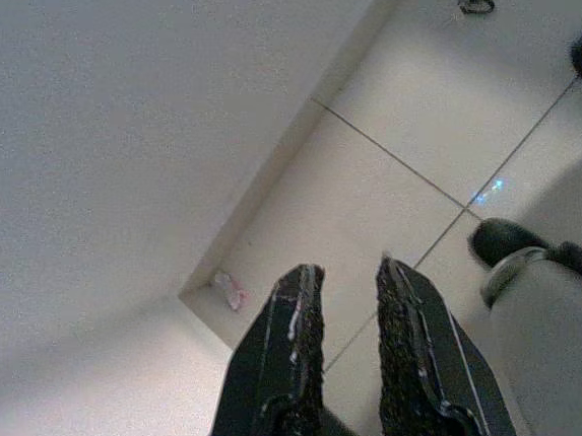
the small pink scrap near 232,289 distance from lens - 81.9 centimetres
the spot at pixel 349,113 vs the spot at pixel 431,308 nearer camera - the spot at pixel 431,308
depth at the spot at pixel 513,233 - 60.6 centimetres
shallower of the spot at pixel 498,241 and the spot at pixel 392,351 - the spot at pixel 392,351
